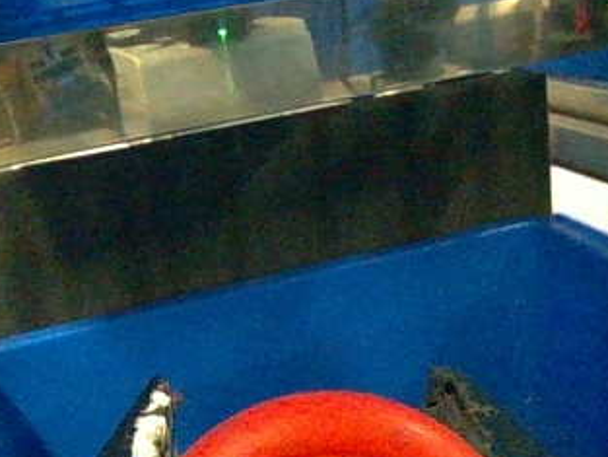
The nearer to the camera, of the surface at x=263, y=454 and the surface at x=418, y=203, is the surface at x=263, y=454.
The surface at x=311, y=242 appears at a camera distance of 60cm.
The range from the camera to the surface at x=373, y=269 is 60cm.
